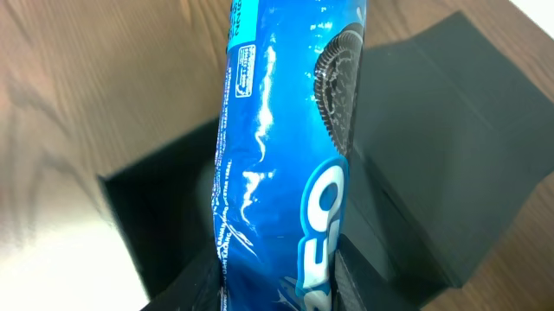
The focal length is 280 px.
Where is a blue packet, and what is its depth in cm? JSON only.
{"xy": [295, 47], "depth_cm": 7.3}
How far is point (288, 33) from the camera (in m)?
0.073
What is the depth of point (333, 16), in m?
0.074
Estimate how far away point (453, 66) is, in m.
0.316
